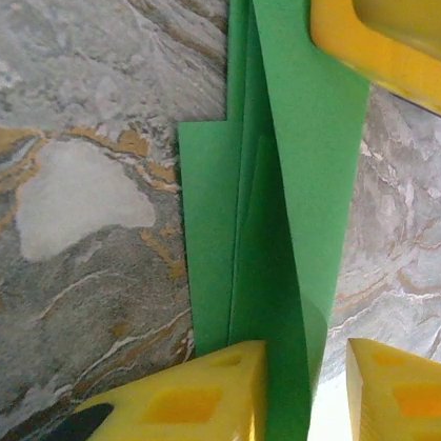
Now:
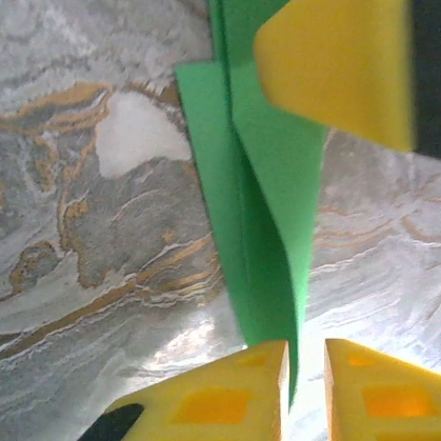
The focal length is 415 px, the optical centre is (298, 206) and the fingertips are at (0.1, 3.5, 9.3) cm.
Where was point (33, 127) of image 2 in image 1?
out of view
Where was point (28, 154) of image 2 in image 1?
out of view
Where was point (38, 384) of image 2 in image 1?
out of view
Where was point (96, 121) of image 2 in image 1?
[18, 182]
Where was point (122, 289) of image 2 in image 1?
[51, 410]
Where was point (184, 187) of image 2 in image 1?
[144, 263]
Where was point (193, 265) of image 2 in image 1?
[152, 362]
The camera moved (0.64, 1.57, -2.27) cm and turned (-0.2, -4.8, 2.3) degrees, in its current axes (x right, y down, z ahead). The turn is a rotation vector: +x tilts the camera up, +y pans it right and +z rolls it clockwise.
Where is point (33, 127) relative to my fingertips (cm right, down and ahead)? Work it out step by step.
In image 1: out of view, so can't triangulate
Depth ≈ 7.8 cm
Right of the camera = (x - centre x) · depth / focal length = (33 - 298) · 7.8 / 415 = -5.0 cm
Down from the camera = (y - centre y) · depth / focal length = (127 - 206) · 7.8 / 415 = -1.5 cm
Offset = (right, down, depth) - fingertips = (-5.0, -1.5, 7.8) - (0.1, 3.5, 9.3) = (-5.1, -5.0, -1.5) cm
Is that point where the fingertips would close? no
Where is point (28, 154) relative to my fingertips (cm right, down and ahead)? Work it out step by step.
In image 1: out of view, so can't triangulate
Depth ≈ 7.8 cm
Right of the camera = (x - centre x) · depth / focal length = (28 - 298) · 7.8 / 415 = -5.1 cm
Down from the camera = (y - centre y) · depth / focal length = (154 - 206) · 7.8 / 415 = -1.0 cm
Offset = (right, down, depth) - fingertips = (-5.1, -1.0, 7.8) - (0.1, 3.5, 9.3) = (-5.2, -4.5, -1.5) cm
Is that point where the fingertips would close? no
